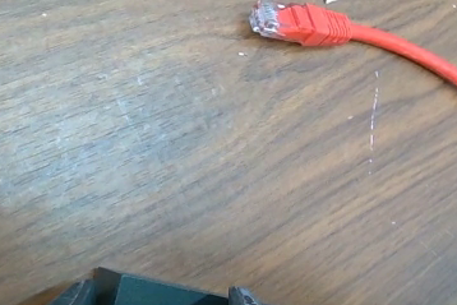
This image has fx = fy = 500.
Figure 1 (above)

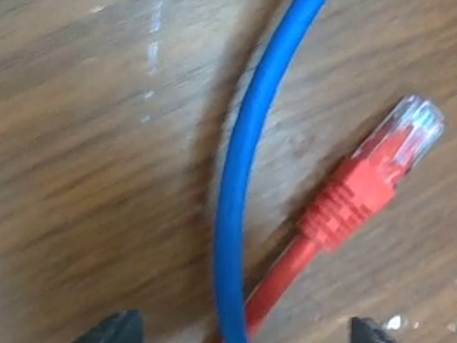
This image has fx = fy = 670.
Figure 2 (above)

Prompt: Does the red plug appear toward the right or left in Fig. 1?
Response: right

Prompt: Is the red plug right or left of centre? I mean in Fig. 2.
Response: right

